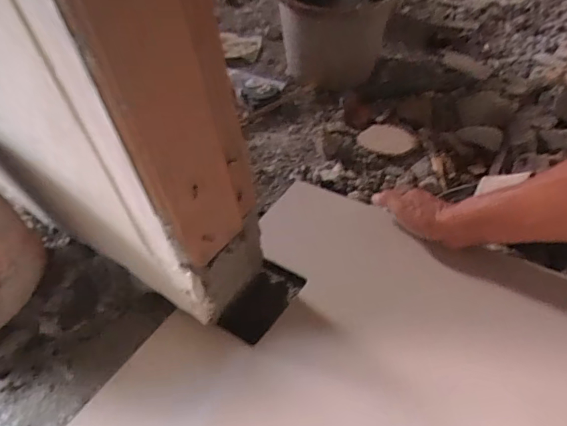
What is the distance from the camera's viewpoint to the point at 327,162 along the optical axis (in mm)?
752

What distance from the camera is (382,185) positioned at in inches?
27.99

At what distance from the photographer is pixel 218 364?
46.4 cm

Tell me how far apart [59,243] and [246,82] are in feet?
1.761

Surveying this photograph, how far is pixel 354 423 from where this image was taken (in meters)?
0.455

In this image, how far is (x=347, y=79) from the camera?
100.2cm

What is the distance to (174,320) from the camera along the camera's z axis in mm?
504

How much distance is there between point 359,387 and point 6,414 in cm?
38.6

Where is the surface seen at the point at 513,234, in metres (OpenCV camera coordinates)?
(0.239, 0.022, 0.446)

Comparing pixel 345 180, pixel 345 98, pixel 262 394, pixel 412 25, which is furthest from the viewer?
pixel 412 25

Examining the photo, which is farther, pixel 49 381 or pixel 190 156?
pixel 49 381

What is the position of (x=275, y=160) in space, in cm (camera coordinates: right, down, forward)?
(-1.4, -9.3, 76.0)

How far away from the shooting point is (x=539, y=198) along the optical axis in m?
0.409

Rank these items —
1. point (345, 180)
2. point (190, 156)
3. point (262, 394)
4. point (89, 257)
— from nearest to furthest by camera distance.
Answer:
point (190, 156) → point (262, 394) → point (89, 257) → point (345, 180)

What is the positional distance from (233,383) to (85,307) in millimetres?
249

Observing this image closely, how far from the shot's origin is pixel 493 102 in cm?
82.0

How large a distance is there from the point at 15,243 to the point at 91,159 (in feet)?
0.776

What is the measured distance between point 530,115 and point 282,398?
0.670 meters

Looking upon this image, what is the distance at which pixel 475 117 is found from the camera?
0.799 meters

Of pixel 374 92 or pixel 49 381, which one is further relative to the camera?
pixel 374 92

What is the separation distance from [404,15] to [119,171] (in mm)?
1023

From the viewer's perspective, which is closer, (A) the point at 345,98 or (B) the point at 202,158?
(B) the point at 202,158

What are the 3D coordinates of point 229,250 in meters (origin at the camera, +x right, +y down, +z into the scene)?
(-0.056, 0.039, 0.449)
